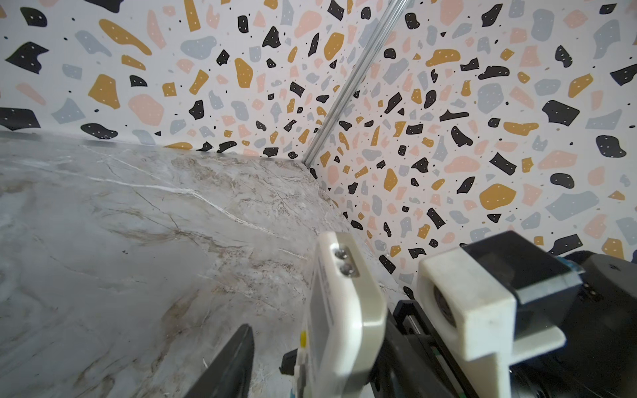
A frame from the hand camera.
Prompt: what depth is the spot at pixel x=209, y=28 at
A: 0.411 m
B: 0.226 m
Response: A

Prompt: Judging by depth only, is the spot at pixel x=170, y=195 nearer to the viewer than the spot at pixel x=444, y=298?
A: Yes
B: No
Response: B

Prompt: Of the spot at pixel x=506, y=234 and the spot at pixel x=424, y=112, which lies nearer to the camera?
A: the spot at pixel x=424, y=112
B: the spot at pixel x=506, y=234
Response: B

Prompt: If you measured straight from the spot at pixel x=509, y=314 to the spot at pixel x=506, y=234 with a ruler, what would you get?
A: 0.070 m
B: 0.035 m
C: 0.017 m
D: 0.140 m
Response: B

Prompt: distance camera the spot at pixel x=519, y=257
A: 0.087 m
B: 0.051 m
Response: A

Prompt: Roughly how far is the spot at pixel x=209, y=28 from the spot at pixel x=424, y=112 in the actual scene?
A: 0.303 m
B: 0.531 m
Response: B

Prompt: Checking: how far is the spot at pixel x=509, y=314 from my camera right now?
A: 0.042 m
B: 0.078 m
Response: B

